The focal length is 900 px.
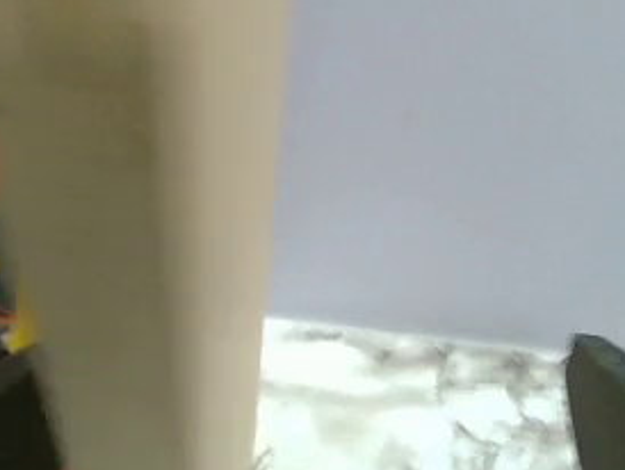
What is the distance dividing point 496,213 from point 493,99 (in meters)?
0.077

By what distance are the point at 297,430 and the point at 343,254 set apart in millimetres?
100

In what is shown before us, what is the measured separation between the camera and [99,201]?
0.074 meters

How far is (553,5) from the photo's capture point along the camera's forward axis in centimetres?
37.0

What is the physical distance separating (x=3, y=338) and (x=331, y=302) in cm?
30.4

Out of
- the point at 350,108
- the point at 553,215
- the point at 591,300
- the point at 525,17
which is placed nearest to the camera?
the point at 525,17

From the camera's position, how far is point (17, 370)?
0.431 feet

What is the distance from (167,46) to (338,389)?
0.462 meters

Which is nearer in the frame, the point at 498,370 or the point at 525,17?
the point at 525,17

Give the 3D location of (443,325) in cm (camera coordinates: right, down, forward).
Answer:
(8.0, 5.4, 53.9)

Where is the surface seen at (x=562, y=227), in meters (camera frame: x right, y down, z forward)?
(0.132, -0.004, 0.468)

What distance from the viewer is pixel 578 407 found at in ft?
0.469

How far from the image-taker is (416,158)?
0.441 m

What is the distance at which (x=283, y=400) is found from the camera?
507 millimetres

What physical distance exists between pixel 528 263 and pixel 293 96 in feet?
0.553

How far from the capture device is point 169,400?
0.315 feet

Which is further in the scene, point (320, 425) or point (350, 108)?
point (320, 425)

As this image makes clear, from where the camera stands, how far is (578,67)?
0.392m

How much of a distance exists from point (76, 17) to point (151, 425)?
0.051 metres

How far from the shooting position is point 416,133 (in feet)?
1.407

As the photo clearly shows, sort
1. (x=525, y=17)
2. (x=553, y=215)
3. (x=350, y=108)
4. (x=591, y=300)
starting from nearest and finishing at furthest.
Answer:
(x=525, y=17) < (x=350, y=108) < (x=553, y=215) < (x=591, y=300)

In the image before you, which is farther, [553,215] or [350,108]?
[553,215]

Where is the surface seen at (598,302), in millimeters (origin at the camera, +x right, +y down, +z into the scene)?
(166, 39, 512)
